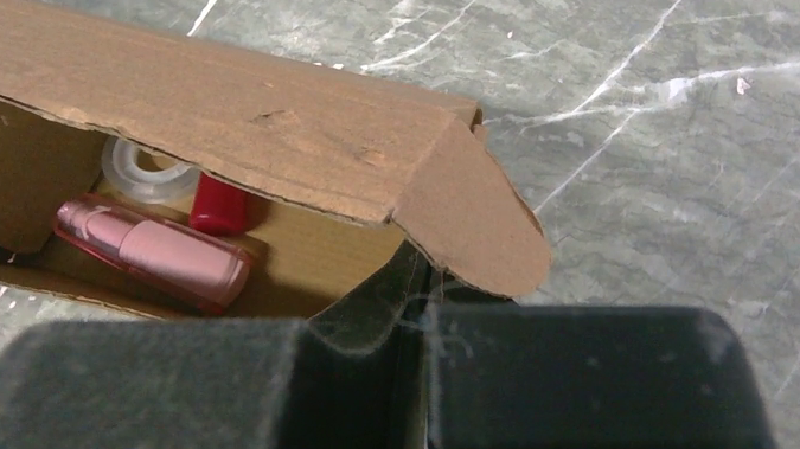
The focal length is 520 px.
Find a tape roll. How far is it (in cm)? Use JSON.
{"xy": [154, 187], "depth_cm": 23.0}
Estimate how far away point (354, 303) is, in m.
0.086
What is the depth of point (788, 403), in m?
0.212
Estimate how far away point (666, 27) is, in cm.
25.6
